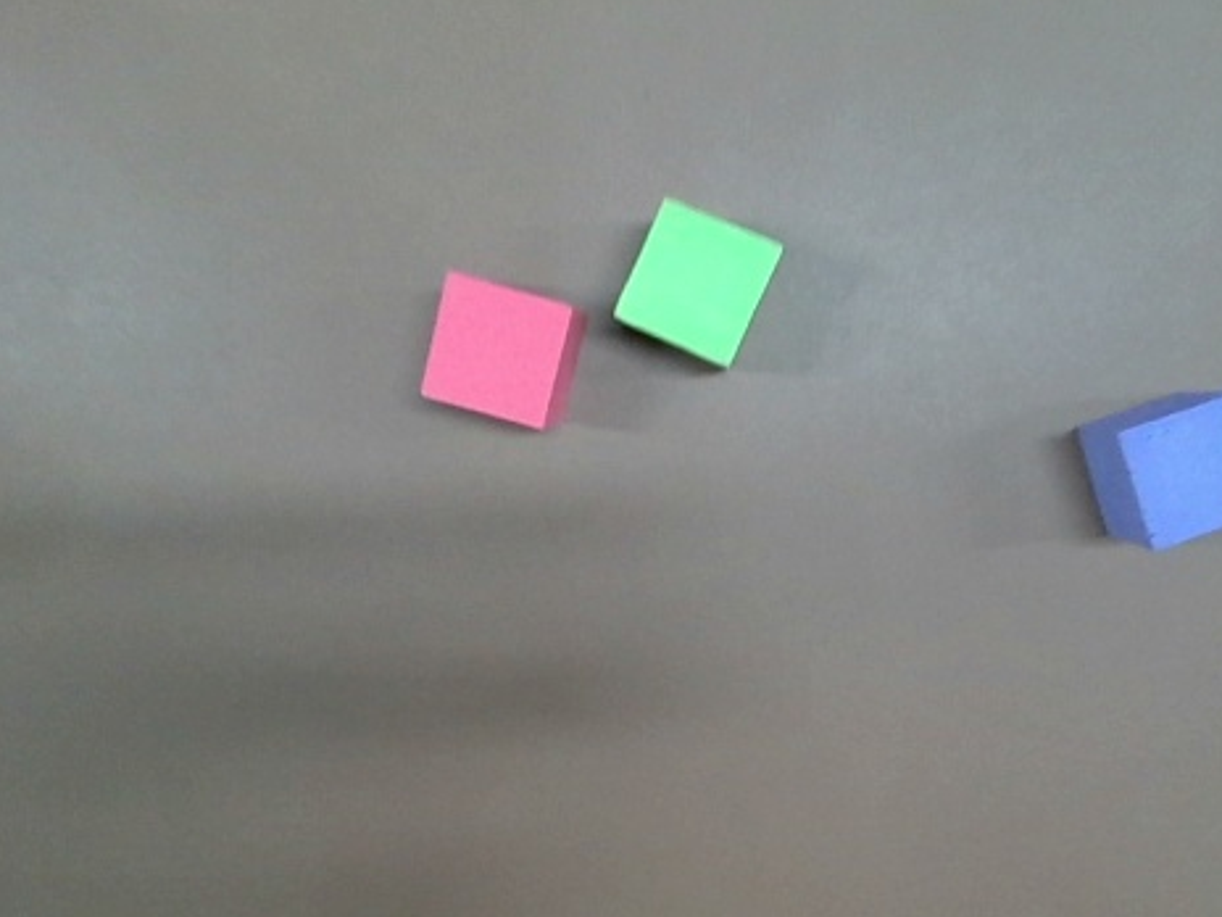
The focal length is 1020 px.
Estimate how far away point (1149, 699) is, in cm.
56.7
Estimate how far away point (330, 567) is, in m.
0.556
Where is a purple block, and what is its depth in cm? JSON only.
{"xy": [1170, 462], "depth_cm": 48.3}
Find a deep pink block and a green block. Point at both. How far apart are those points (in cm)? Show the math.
Deep pink block: pixel (504, 343), depth ≈ 47.3 cm
Green block: pixel (691, 296), depth ≈ 47.0 cm
Offset in the image plane ≈ 8.9 cm
Depth offset = 47.3 − 47.0 = 0.3 cm
Total distance = √(offset in the image plane² + depth offset²) = √(8.9² + 0.3²) = 8.9 cm
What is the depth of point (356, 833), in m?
0.586
